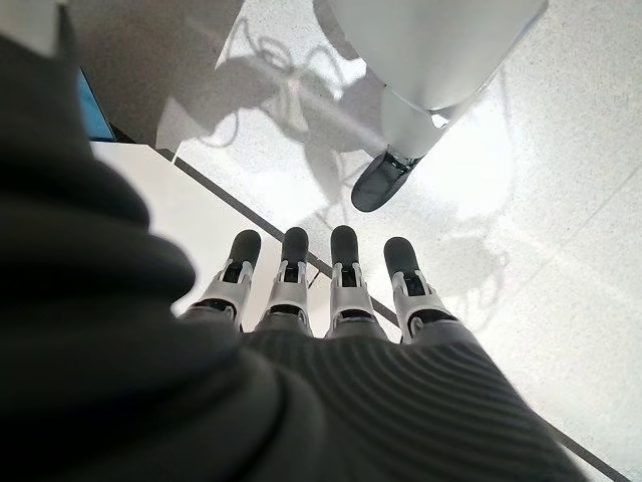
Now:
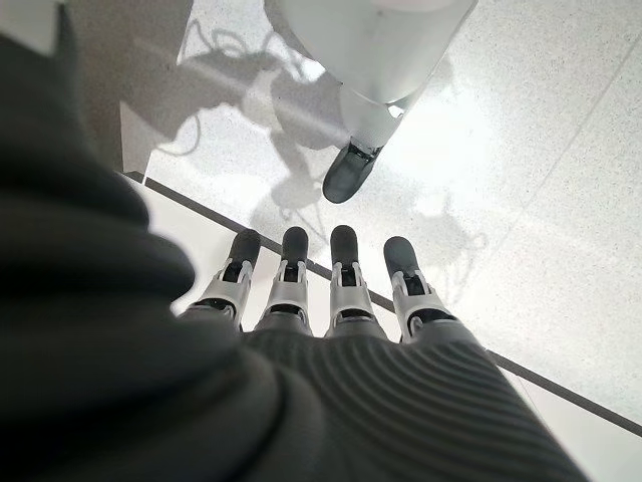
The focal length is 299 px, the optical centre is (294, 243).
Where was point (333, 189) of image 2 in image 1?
[362, 197]
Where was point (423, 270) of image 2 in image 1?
[443, 294]
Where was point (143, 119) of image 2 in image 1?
[183, 100]
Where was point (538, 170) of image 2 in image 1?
[583, 208]
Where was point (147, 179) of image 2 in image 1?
[177, 158]
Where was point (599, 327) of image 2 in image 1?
[620, 384]
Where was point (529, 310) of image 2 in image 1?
[549, 354]
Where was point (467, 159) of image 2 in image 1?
[509, 185]
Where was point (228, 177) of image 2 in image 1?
[256, 168]
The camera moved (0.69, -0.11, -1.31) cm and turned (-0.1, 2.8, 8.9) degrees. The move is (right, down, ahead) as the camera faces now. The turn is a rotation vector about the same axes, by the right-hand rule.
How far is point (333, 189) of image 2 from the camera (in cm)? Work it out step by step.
Match in image 1: (362, 197)
Lens distortion: small
With the camera's turn undone = (362, 197) rotated by (0.1, -2.8, -8.9) degrees = (339, 188)
Shift in x = 339 - 333 = 6 px, too small to triangulate
Depth ~ 51.4 cm
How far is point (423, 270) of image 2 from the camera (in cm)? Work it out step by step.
Match in image 1: (443, 294)
Lens distortion: small
With the camera's turn undone = (443, 294) rotated by (0.1, -2.8, -8.9) degrees = (431, 270)
Shift in x = 431 - 423 = 8 px, too small to triangulate
Depth ~ 54.9 cm
